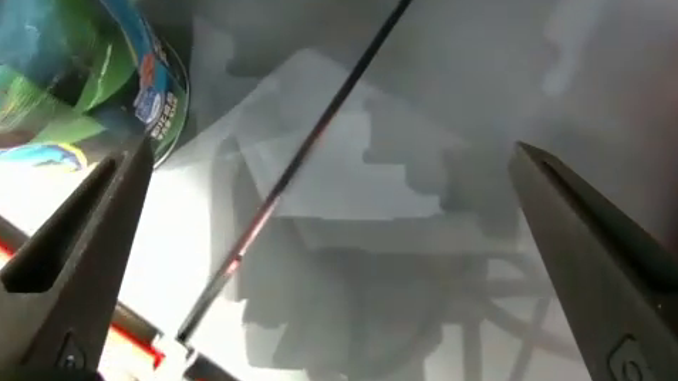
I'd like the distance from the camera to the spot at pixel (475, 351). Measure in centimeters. about 17.3 cm
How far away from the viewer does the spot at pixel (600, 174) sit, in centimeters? about 19.0 cm
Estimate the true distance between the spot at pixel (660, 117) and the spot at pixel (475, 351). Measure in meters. about 0.122 m
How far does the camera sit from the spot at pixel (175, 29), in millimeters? about 183 mm
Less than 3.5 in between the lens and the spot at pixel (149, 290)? nope
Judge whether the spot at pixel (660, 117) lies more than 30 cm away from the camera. nope
